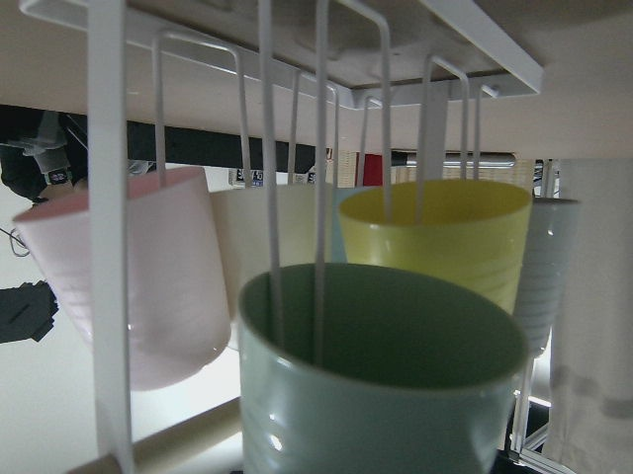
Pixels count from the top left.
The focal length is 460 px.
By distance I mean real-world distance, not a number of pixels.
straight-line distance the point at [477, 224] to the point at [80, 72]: 30 centimeters.
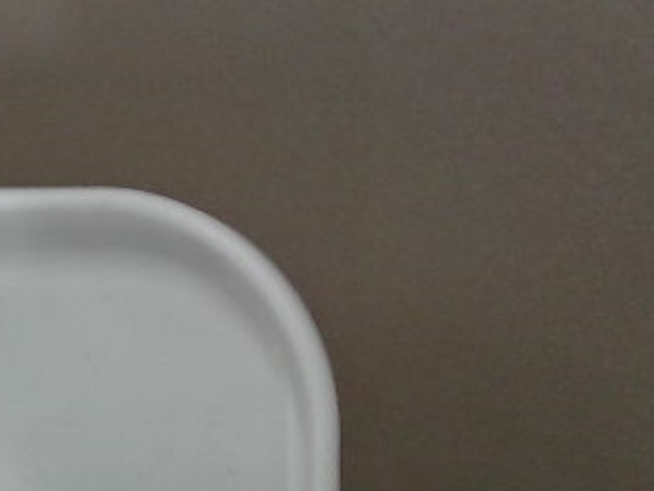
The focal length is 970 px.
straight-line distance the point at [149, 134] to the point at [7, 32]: 4 centimeters.
